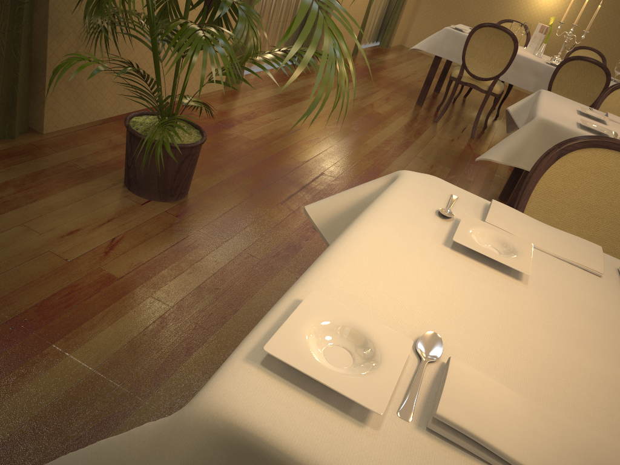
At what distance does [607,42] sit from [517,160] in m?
6.15

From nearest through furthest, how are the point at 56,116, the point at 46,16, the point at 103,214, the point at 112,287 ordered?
the point at 112,287
the point at 103,214
the point at 46,16
the point at 56,116

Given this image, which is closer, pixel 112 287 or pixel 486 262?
pixel 486 262

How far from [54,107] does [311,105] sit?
5.10ft

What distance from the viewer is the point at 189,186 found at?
246 cm

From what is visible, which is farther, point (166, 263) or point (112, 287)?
point (166, 263)

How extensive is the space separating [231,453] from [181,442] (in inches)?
2.2

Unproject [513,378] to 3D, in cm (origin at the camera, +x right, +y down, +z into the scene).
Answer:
(29, 21, 78)

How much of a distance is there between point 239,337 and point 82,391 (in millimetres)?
519

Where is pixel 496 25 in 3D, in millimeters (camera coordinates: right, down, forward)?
(1541, -1711, 4443)

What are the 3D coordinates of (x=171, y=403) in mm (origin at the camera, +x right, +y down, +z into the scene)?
(-385, 474, 1488)

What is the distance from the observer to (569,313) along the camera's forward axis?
3.24 feet

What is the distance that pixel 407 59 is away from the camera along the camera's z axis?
24.6ft

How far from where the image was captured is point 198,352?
1682 millimetres

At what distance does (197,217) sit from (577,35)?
7.22m

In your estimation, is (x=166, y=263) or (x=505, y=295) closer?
(x=505, y=295)

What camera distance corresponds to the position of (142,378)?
5.03 ft

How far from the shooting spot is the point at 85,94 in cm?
273

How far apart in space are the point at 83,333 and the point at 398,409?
4.07 feet

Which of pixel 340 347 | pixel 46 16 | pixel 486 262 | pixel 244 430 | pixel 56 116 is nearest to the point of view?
pixel 244 430

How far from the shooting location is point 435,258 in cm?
102

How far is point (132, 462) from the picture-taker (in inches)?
23.1

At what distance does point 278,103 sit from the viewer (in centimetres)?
409
